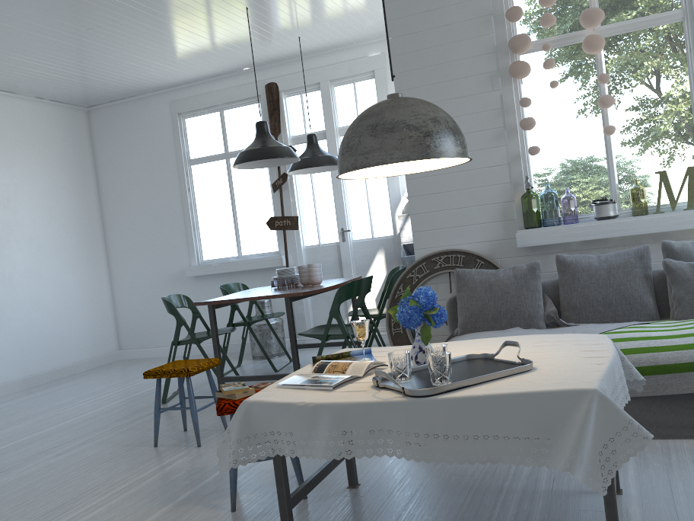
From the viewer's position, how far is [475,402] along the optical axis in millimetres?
2376

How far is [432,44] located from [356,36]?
104 inches

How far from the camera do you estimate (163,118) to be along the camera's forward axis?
9265 mm

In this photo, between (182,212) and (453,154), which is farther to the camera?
(182,212)

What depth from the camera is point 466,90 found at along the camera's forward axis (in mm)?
5456

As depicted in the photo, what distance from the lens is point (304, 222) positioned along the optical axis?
342 inches

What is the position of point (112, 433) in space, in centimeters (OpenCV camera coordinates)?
(-190, 139, 543)

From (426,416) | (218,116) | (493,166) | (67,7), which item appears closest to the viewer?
(426,416)

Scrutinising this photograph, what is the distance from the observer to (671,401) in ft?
12.3

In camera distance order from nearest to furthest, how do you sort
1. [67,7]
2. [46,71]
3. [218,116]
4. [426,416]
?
[426,416], [67,7], [46,71], [218,116]

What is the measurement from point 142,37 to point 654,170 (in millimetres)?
5120

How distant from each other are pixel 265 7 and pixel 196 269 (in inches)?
148

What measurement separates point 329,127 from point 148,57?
2.26 metres

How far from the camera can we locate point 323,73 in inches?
329

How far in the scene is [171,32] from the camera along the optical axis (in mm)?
6988

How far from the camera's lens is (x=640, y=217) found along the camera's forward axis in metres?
4.92

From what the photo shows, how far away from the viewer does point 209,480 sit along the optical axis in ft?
13.1

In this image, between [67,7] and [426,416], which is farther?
[67,7]

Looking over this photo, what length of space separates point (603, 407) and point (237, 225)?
7.21 m

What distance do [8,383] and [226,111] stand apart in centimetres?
432

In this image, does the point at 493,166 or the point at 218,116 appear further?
the point at 218,116

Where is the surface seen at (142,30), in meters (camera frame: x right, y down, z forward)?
(-2.06, -2.33, 6.81)

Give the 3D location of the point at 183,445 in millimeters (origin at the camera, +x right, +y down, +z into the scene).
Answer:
(-1163, 1320, 4792)
